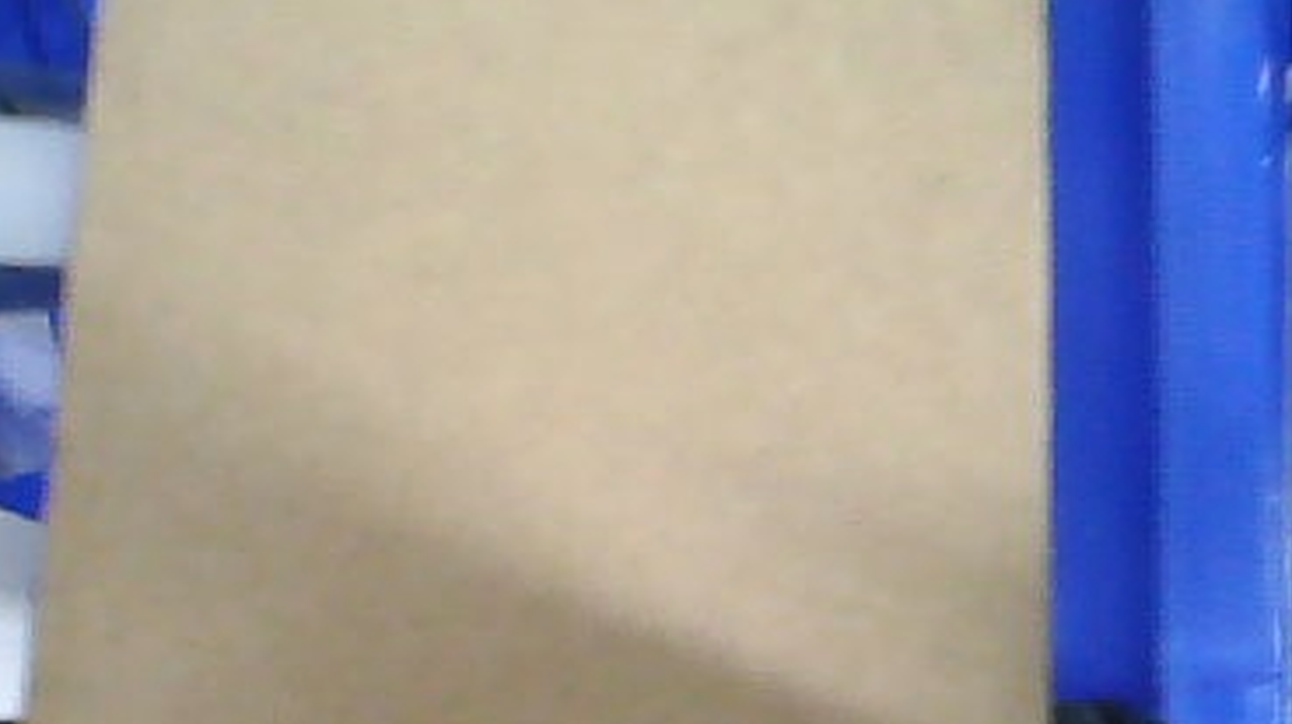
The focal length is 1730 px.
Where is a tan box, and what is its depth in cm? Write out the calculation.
Pixel: (551, 274)
Endpoints: (68, 412), (1048, 412)
Apparent size = 1048 - 68 = 980 px
True size ≈ 5.1 cm
Distance from the camera = focal length · true size / apparent size = 1730 · 5.1 / 980 = 9.0 cm
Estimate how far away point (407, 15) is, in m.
0.091
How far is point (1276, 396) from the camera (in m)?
0.249
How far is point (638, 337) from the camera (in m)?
0.088
